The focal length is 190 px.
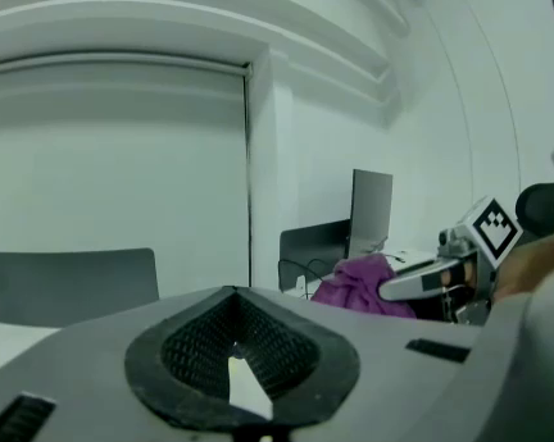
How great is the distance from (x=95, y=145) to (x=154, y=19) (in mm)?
540

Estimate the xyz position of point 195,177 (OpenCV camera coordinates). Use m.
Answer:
(-0.344, -0.183, 0.755)

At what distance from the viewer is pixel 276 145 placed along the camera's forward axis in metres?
0.728

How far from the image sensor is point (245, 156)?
875 millimetres

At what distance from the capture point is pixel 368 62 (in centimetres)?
105.8

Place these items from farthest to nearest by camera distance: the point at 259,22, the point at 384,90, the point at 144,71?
the point at 384,90
the point at 259,22
the point at 144,71

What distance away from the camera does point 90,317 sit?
1.240 feet

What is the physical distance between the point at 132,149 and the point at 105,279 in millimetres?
508

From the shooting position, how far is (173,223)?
2.403 ft

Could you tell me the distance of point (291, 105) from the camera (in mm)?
738

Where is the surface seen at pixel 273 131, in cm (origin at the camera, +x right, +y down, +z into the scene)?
(-0.4, -35.7, 72.5)

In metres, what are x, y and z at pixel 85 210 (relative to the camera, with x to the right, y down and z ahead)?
(-0.726, -0.014, 0.520)

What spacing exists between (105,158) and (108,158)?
0.035 feet

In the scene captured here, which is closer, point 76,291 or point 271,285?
point 76,291

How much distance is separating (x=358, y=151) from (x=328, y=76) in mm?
453

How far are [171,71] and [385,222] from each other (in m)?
1.292

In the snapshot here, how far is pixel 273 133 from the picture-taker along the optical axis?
28.62 inches

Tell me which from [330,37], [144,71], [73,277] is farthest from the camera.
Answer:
[330,37]

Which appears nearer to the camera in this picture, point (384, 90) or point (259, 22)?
point (259, 22)

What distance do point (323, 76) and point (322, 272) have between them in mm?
978

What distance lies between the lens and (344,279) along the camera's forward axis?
26.3 cm

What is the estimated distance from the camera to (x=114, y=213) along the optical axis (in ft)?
1.937
